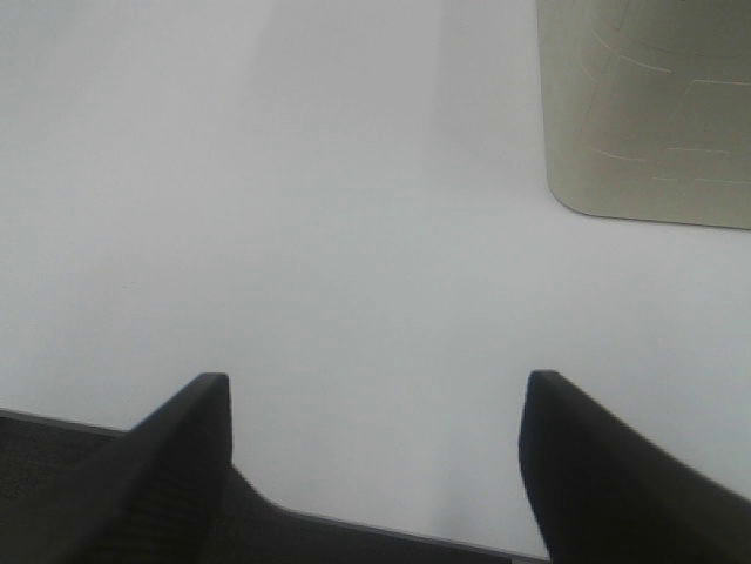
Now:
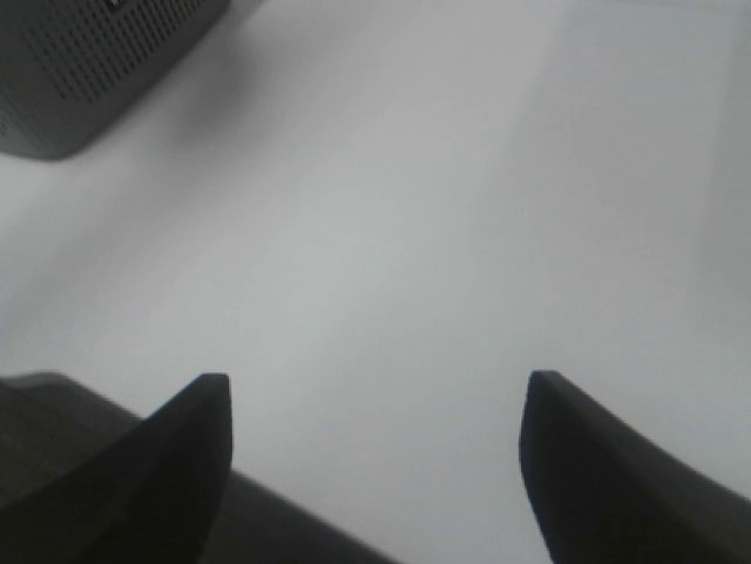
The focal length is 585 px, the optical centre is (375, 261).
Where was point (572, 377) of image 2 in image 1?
[328, 251]
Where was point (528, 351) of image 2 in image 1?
[286, 236]
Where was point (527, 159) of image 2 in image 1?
[266, 61]
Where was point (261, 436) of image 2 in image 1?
[7, 375]
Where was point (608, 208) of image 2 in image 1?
[345, 99]
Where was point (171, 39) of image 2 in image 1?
out of view
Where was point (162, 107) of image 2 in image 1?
out of view
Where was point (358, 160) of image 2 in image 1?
[85, 78]
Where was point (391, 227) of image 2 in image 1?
[132, 141]
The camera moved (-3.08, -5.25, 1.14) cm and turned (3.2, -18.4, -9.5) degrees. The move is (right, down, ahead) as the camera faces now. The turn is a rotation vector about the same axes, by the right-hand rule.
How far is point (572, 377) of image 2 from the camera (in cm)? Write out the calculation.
In image 1: (328, 251)
Lens distortion: small
Without the rotation = (328, 251) rotated by (-3.2, 18.4, 9.5) degrees = (518, 292)
Shift in y = 292 - 377 = -85 px
Pixels from centre = 292 - 261 = 31 px
Depth = (focal length × move down - pixels from centre × move ahead) / shift = (585 × (-5.25) - 31 × 1.14) / (-85) = (-3071.25 - 35.34) / (-85) = -3106.59 / (-85) = 36.5 cm
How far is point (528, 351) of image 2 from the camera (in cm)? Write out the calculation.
In image 1: (286, 236)
Lens distortion: small
Without the rotation = (286, 236) rotated by (-3.2, 18.4, 9.5) degrees = (477, 270)
Shift in y = 270 - 351 = -81 px
Pixels from centre = 270 - 261 = 9 px
Depth = (focal length × move down - pixels from centre × move ahead) / shift = (585 × (-5.25) - 9 × 1.14) / (-81) = (-3071.25 - 10.26) / (-81) = -3081.51 / (-81) = 38.0 cm
